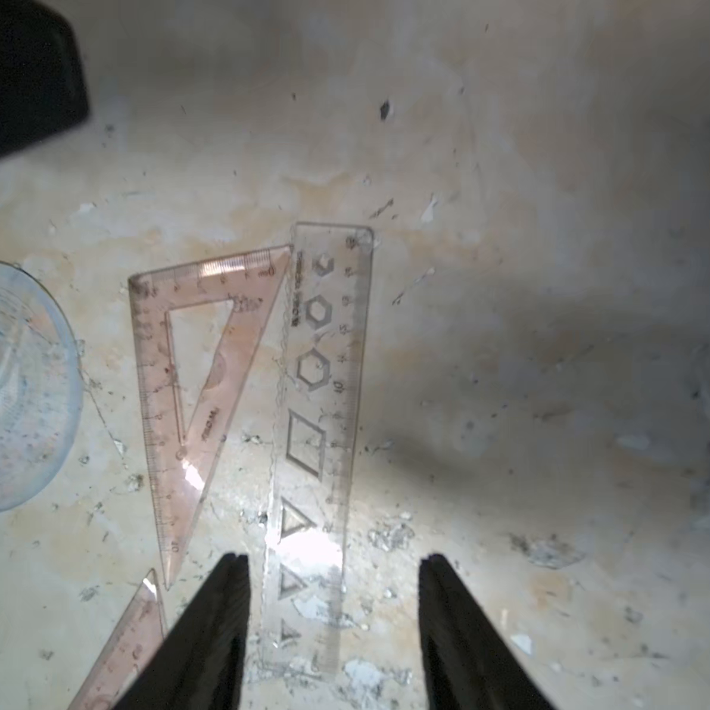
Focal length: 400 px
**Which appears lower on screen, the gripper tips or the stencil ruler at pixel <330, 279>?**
the gripper tips

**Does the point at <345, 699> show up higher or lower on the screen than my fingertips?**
lower

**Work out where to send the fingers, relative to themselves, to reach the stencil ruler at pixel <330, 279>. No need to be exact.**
right 0.00 m, up 0.04 m and forward 0.09 m

